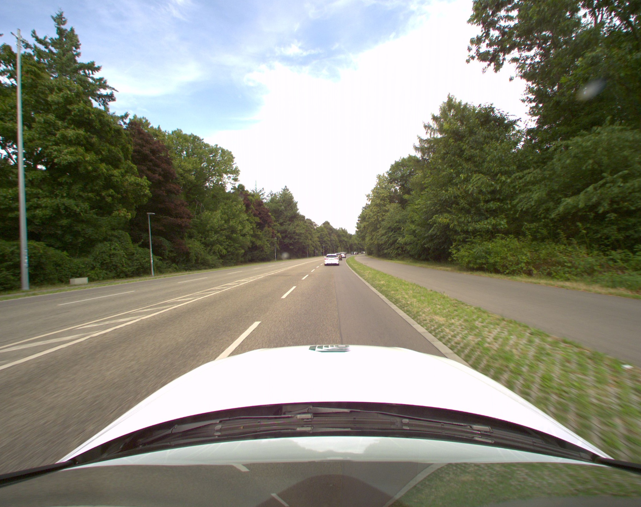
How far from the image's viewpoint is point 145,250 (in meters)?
21.6

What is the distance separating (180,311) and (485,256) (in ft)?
46.7

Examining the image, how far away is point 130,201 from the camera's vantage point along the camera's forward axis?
20431 millimetres

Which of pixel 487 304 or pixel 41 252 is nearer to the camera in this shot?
pixel 487 304

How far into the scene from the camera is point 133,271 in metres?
21.3

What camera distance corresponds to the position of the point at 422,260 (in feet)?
88.5

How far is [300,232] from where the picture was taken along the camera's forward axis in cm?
7143

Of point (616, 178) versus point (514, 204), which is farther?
point (514, 204)

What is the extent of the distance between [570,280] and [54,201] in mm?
27972

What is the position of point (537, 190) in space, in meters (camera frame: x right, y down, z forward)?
(9.49, -2.71, 10.56)

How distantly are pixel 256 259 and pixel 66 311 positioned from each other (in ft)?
139

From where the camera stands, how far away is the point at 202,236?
110ft

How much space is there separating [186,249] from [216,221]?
6.97 metres

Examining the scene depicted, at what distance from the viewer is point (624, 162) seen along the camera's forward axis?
29.7 feet

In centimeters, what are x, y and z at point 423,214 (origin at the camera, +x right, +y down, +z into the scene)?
(827, -306, 1964)

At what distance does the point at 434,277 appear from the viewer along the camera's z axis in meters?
13.0

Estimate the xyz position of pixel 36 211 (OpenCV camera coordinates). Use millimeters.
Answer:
(-18758, -2770, 16699)

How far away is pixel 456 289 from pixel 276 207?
62258 mm

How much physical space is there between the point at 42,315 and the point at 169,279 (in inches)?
371

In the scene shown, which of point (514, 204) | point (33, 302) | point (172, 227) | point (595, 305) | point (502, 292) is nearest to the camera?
point (595, 305)

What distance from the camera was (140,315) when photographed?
6546 millimetres

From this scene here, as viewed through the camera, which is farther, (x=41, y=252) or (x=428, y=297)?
(x=41, y=252)

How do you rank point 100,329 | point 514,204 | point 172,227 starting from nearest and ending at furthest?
point 100,329 → point 514,204 → point 172,227
